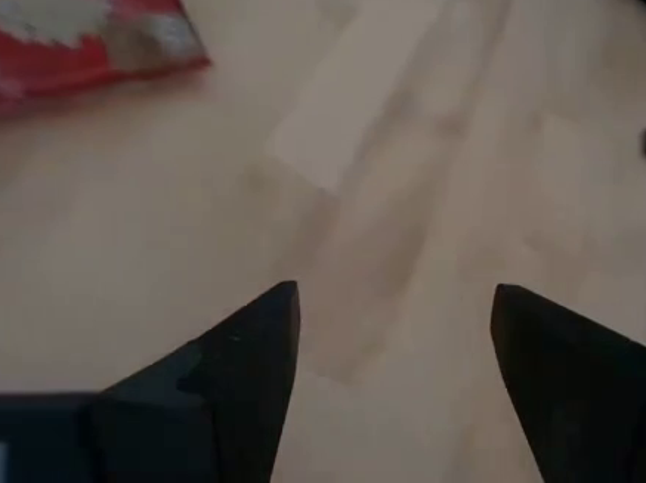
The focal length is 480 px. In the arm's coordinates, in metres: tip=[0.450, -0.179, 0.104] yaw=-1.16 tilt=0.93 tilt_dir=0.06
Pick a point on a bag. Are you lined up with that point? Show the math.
Bag: at (43, 11)
Spot straight below the gripper: (278, 380)
Error right in the image ≈ -0.119 m
Error up in the image ≈ 0.141 m
Image right, in the arm's axes = (cos(yaw), sin(yaw)) = (cos(-1.16), sin(-1.16)) = (0.399, -0.917)
Image up, in the arm's axes = (-sin(yaw), cos(yaw)) = (0.917, 0.399)
Move = error right × image right + error up × image up = -0.119 × (0.399, -0.917) + 0.141 × (0.917, 0.399) = (0.082, 0.165) m
New position = tip + move = (0.450, -0.179) + (0.082, 0.165) = (0.532, -0.014) m
Length of the move = √(0.082² + 0.165²) = 0.184 m
Lined up (within 0.02 m)? 0.184 ≥ 0.02, so no
